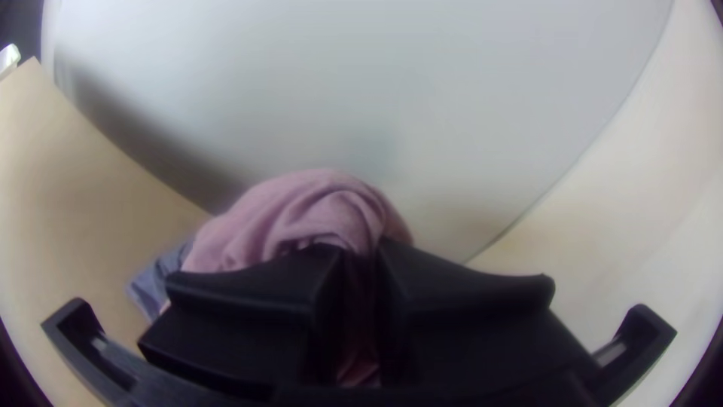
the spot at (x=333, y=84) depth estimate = 40.0 cm
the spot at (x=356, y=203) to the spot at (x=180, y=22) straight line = 52.7 cm
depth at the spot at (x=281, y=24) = 34.8 cm
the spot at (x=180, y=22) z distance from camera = 34.5 cm
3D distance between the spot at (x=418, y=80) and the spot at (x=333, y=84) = 13.6 cm
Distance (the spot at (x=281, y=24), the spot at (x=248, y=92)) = 14.0 cm
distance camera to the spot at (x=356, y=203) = 9.5 cm
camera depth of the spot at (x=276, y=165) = 50.8 cm
